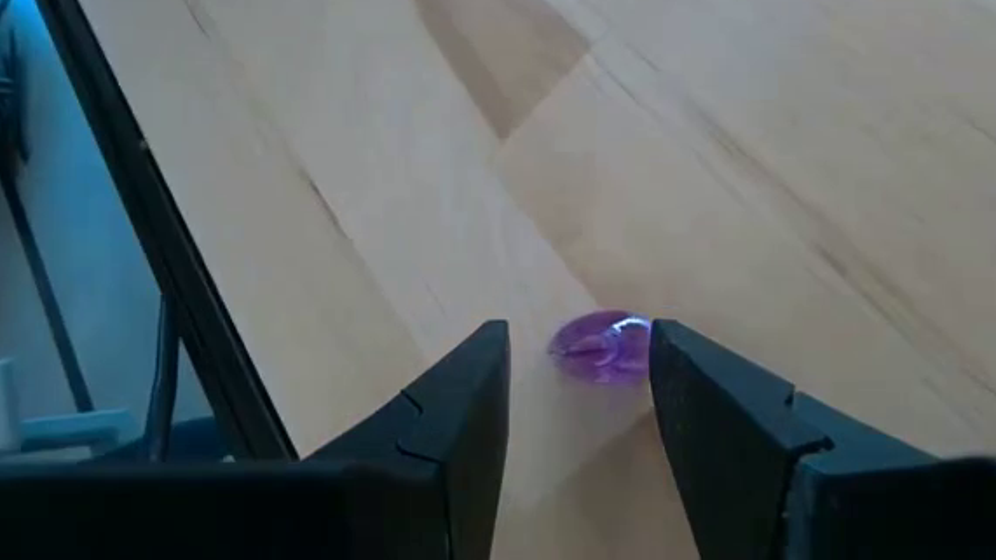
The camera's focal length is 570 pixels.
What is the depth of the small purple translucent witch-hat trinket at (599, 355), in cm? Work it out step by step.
True size: about 1.5 cm
Edge pixels: (599, 311), (599, 382)
Size in the image = 382 - 311 = 71 px
Distance from the camera = focal length * true size / size in the image = 570 * 1.5 / 71 = 12.0 cm
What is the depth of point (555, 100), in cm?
13.3
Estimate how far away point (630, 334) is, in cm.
11.8
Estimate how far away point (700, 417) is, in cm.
8.2
